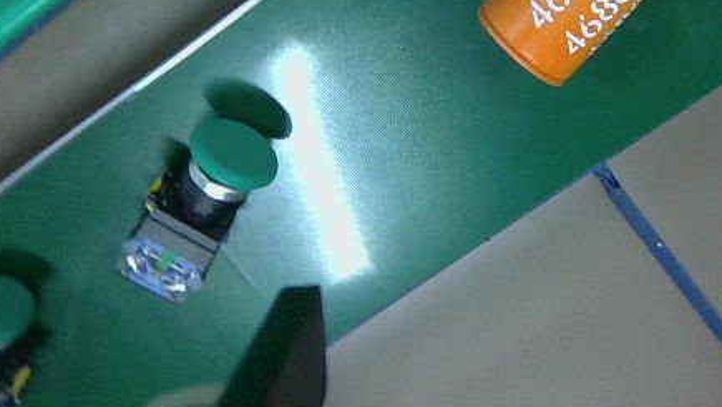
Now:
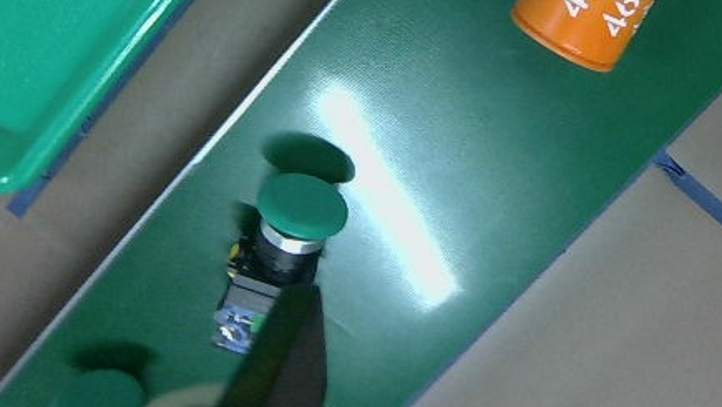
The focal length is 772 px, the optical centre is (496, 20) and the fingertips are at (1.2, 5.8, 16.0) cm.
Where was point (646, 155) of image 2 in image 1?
[582, 168]
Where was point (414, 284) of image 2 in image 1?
[326, 251]
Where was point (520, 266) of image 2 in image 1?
[433, 254]
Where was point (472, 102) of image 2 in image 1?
[420, 87]
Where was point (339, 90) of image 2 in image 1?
[294, 48]
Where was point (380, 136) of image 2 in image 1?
[324, 102]
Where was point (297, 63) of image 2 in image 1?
[259, 13]
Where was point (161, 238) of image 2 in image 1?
[85, 157]
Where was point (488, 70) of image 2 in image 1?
[443, 60]
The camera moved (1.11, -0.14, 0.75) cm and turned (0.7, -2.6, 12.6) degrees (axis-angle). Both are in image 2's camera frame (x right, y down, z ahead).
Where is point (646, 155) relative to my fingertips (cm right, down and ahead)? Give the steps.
Match in image 1: (582, 168)
Lens distortion: small
With the camera's turn undone = (582, 168) rotated by (-0.7, 2.6, -12.6) degrees = (649, 152)
Shift in x = 649 - 646 = 3 px, too small to triangulate
Depth by eye: about 34.2 cm
Right of the camera = (x - centre x) * depth / focal length = (646 - 496) * 34.2 / 772 = 6.6 cm
Down from the camera = (y - centre y) * depth / focal length = (155 - 20) * 34.2 / 772 = 6.0 cm
From the fingertips = (right, down, depth) - fingertips = (6.6, 6.0, 34.2) - (1.2, 5.8, 16.0) = (5.4, 0.2, 18.2) cm
Would the fingertips close on that exact spot? no
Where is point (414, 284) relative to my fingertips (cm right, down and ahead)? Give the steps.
Match in image 1: (326, 251)
Lens distortion: small
With the camera's turn undone = (326, 251) rotated by (-0.7, 2.6, -12.6) degrees = (417, 287)
Shift in x = 417 - 414 = 3 px, too small to triangulate
Depth by eye: about 35.5 cm
Right of the camera = (x - centre x) * depth / focal length = (414 - 496) * 35.5 / 772 = -3.8 cm
Down from the camera = (y - centre y) * depth / focal length = (284 - 20) * 35.5 / 772 = 12.1 cm
From the fingertips = (right, down, depth) - fingertips = (-3.8, 12.1, 35.5) - (1.2, 5.8, 16.0) = (-5.0, 6.3, 19.5) cm
Would the fingertips close on that exact spot? no
